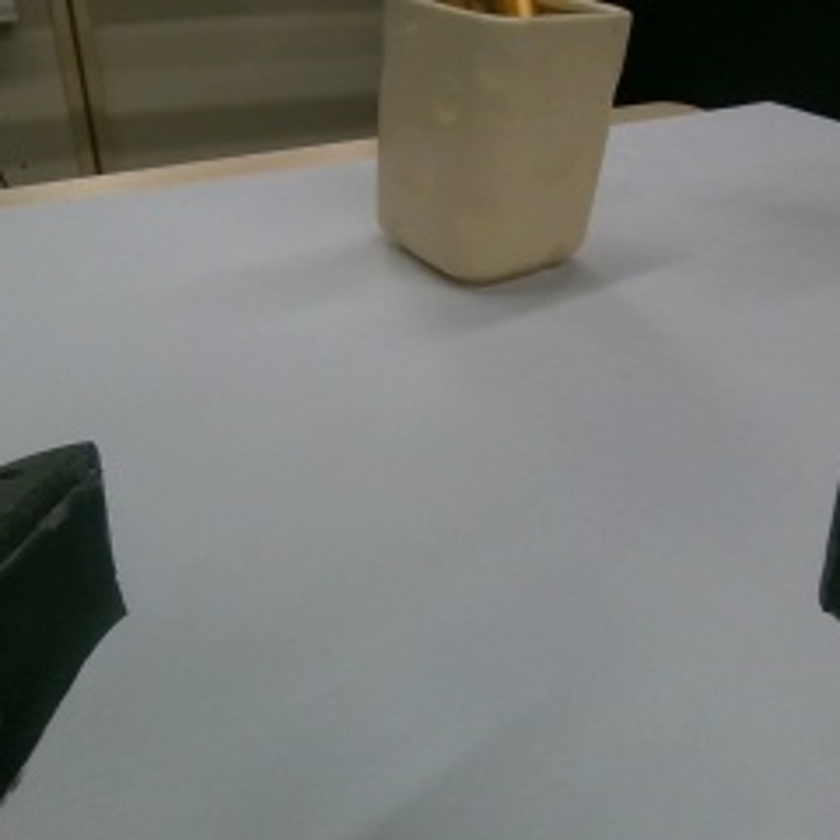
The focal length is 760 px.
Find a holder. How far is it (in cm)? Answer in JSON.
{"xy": [498, 134], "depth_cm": 29.4}
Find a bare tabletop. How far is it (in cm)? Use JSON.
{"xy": [351, 488], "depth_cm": 22.8}
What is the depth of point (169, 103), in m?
1.449
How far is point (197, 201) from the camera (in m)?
0.400
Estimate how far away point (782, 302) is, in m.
0.346
